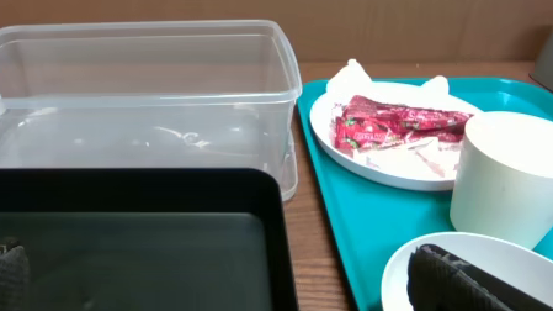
How far forward until the jaws are level with the wrapper located at column 399, row 124? No need to be exact.

About 28 cm

The black tray located at column 96, row 253: still ahead of the fingertips after they advance 21 cm in the direction they face? Return a boolean.

False

From the jaws, how far left or right is the black tray located at column 96, row 253? No need to be exact.

Left 9 cm

Would the gripper have to move left or right to meet the wrapper located at column 399, row 124?

Right

